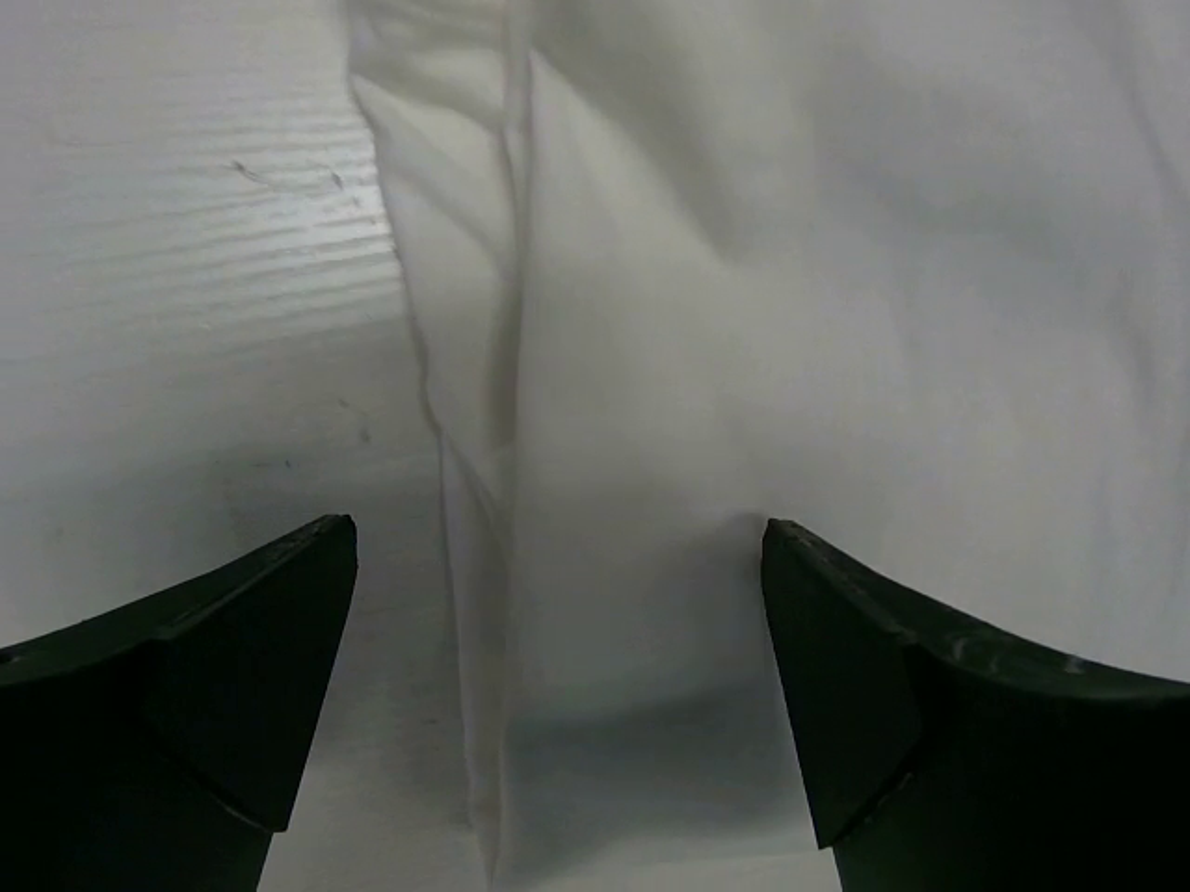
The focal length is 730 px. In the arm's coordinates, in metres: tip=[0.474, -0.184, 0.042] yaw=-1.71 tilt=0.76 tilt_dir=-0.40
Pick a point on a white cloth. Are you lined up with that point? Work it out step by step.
White cloth: at (837, 264)
Where the gripper would land if lowered straight down: (554, 535)
Gap right in the picture: about 0.061 m
Gap up in the picture: about 0.055 m
Picture right, in the arm's axes = (cos(yaw), sin(yaw)) = (cos(-1.71), sin(-1.71)) = (-0.139, -0.990)
Picture up, in the arm's axes = (-sin(yaw), cos(yaw)) = (0.990, -0.139)
Move = gap right * picture right + gap up * picture up = 0.061 * (-0.139, -0.990) + 0.055 * (0.990, -0.139) = (0.046, -0.068) m
Goal = tip + move = (0.474, -0.184) + (0.046, -0.068) = (0.520, -0.252) m
Length of the move = sqrt(0.046^2 + (-0.068)^2) = 0.082 m
Lined up (within 0.02 m)? 0.082 >= 0.02, so no
